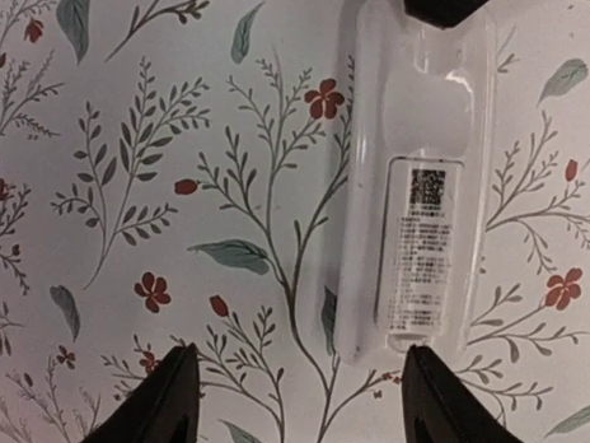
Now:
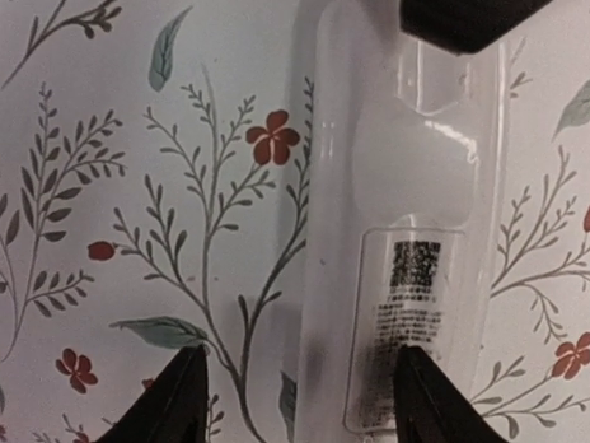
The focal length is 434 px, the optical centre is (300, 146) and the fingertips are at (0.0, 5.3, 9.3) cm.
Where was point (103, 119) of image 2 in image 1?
[193, 84]
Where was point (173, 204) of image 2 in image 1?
[247, 148]
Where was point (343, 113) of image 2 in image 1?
[375, 79]
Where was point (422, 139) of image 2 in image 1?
[431, 93]
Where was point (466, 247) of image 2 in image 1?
[465, 176]
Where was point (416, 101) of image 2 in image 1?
[426, 68]
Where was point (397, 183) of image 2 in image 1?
[413, 126]
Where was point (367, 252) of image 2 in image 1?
[392, 175]
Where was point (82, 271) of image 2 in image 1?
[167, 204]
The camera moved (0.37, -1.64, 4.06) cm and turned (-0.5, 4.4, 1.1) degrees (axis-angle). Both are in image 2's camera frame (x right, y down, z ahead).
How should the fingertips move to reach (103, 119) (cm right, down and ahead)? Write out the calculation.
In image 1: (193, 84)
Lens distortion: too large to triangulate
Depth by eye ≈ 11.7 cm
Right of the camera ≈ -5.7 cm
Down from the camera ≈ -0.8 cm
From the fingertips = (right, down, depth) − fingertips = (-5.7, -0.8, 11.7) − (0.0, 5.3, 9.3) = (-5.7, -6.1, 2.4) cm
Between the fingers? no
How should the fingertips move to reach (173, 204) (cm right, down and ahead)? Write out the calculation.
In image 1: (247, 148)
Lens distortion: small
Without the rotation = (247, 148) rotated by (0.5, -4.4, -1.1) degrees = (213, 146)
Shift in y = 146 − 204 = -58 px
Pixels from centre = 146 − 146 = 0 px
Depth = (focal length × move down − pixels from centre × move ahead) ÷ shift = (434 × (-1.64) − 0 × 4.06) ÷ (-58) = (-711.76 − 0) ÷ (-58) = -711.76 ÷ (-58) = 12.3 cm
Right of the camera = (x − centre x) × depth ÷ focal length = (173 − 300) × 12.3 ÷ 434 = -3.6 cm
Down from the camera = (y − centre y) × depth ÷ focal length = (204 − 146) × 12.3 ÷ 434 = 1.6 cm
From the fingertips = (right, down, depth) − fingertips = (-3.6, 1.6, 12.3) − (0.0, 5.3, 9.3) = (-3.6, -3.7, 3.0) cm
Between the fingers? no
